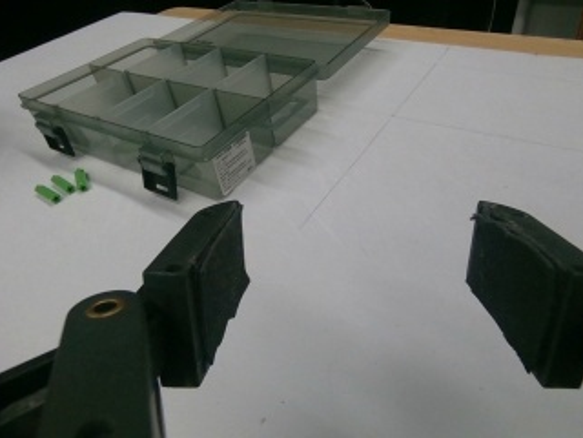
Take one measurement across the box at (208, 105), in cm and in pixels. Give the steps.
Actual size ≈ 28.8 cm
Endpoints: (96, 156), (386, 26)
Size in pixels = √((386 - 96)² + (156 - 26)²) = 318 px
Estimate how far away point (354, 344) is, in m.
0.17
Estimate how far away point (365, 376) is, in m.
0.16
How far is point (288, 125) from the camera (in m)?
0.29
